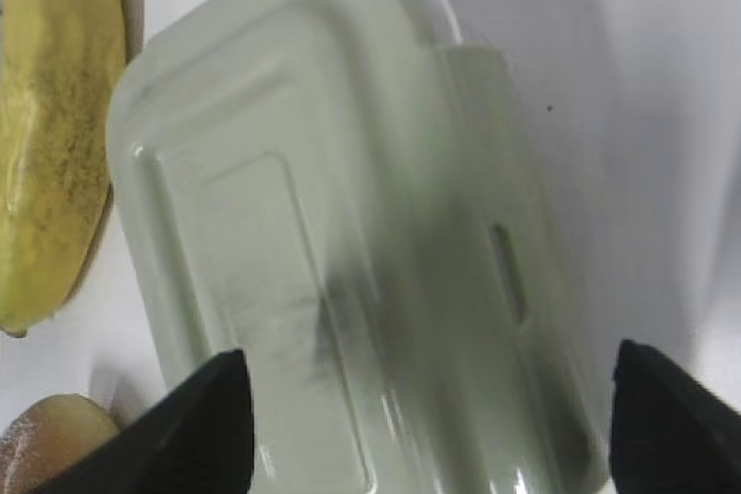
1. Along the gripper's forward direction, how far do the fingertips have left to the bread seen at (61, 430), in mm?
about 118 millimetres
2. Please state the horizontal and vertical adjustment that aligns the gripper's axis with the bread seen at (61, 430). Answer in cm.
13.9 centimetres left, 9.9 centimetres down
